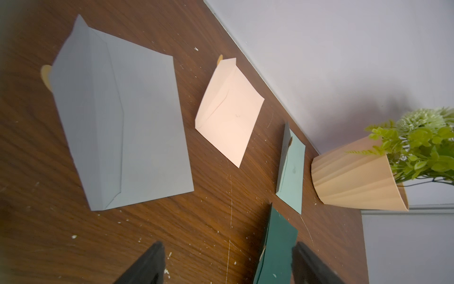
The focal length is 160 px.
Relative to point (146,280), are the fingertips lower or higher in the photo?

higher

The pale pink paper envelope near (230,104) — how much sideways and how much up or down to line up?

right 0.9 centimetres and up 2.1 centimetres

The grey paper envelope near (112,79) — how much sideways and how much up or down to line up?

left 15.1 centimetres and up 7.6 centimetres

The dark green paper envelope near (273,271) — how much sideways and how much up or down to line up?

right 8.7 centimetres and down 22.8 centimetres

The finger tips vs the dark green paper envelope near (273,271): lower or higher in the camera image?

higher

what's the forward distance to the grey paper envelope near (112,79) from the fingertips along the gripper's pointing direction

approximately 16.8 centimetres

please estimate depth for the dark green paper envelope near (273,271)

approximately 29.7 centimetres

